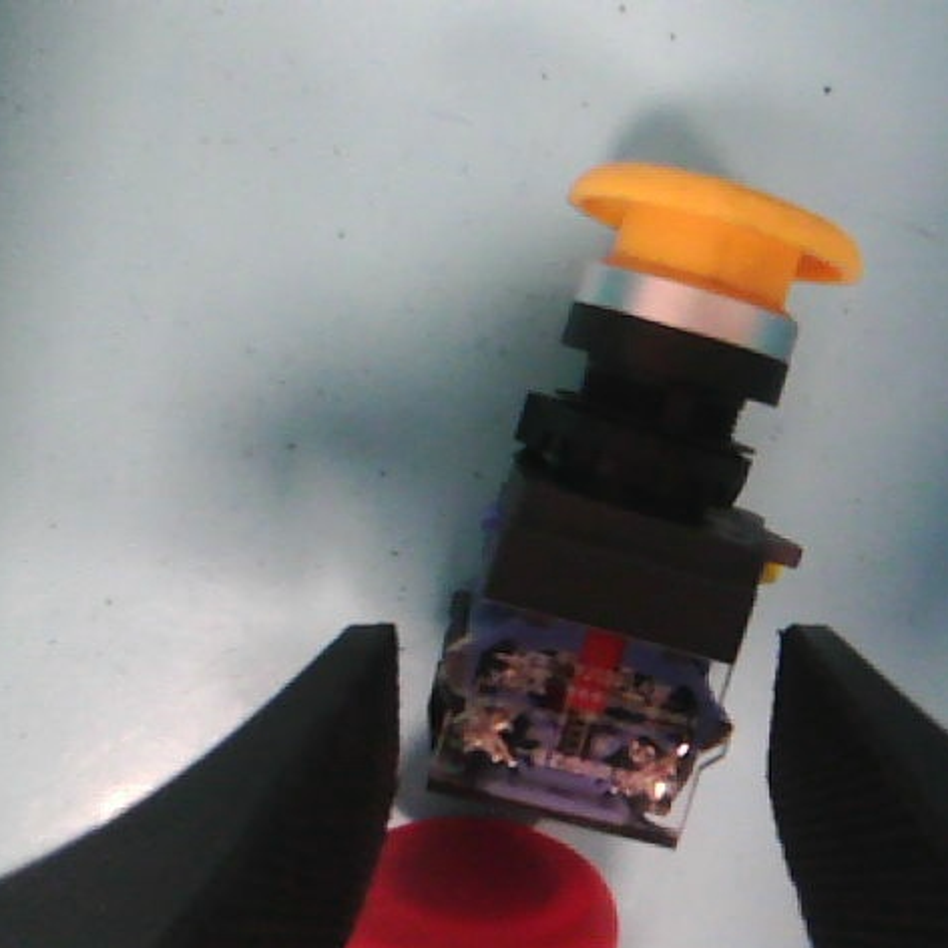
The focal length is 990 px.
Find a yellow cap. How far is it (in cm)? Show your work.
Position in the image: (718, 235)
Endpoints: (570, 194), (860, 277)
Span in pixels = √((860 - 570)² + (277 - 194)²) = 302 px
True span ≈ 4.0 cm
Distance from the camera = focal length × true span / span in pixels = 990 × 4.0 / 302 = 13.1 cm
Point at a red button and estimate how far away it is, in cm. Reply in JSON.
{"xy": [466, 888], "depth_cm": 12.8}
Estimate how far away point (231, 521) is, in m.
0.149
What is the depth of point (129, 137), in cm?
14.3
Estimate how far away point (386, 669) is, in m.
0.105
